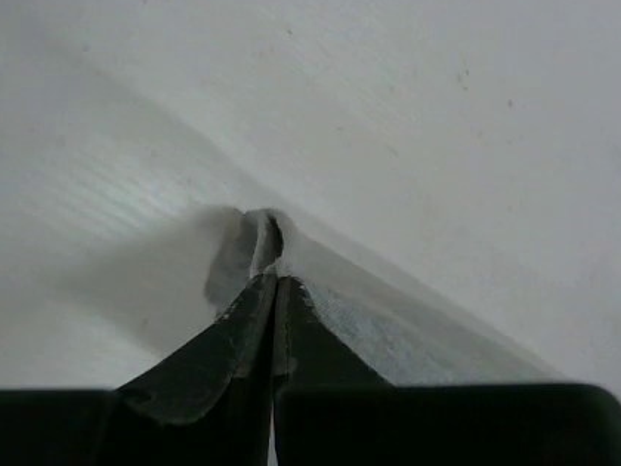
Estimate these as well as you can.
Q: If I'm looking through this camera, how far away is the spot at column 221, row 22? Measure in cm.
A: 23.1 cm
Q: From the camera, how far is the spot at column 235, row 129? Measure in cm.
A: 23.5 cm
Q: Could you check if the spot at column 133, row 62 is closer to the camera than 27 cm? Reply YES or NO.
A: YES
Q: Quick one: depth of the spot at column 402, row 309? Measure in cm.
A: 28.8 cm
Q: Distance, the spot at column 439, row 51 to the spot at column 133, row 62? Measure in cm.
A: 16.6 cm
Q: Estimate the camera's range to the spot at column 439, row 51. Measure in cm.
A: 30.3 cm
